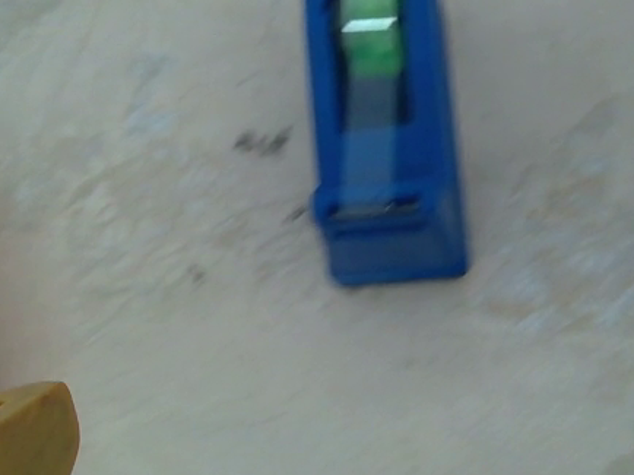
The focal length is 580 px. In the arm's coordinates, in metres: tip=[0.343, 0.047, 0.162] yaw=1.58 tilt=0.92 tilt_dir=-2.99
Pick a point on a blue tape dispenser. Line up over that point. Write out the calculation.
Blue tape dispenser: at (382, 98)
Going straight down, the gripper lands at: (436, 446)
Offset right in the image ≈ -0.009 m
Offset up in the image ≈ 0.118 m
Image right, in the arm's axes = (cos(yaw), sin(yaw)) = (cos(1.58), sin(1.58)) = (-0.009, 1.000)
Image up, in the arm's axes = (-sin(yaw), cos(yaw)) = (-1.000, -0.009)
Move = offset right × image right + offset up × image up = -0.009 × (-0.009, 1.000) + 0.118 × (-1.000, -0.009) = (-0.118, -0.010) m
New position = tip + move = (0.343, 0.047) + (-0.118, -0.010) = (0.225, 0.037) m
Length of the move = √((-0.118)² + (-0.010)²) = 0.118 m
Lined up already (within 0.02 m)? 0.118 ≥ 0.02, so no
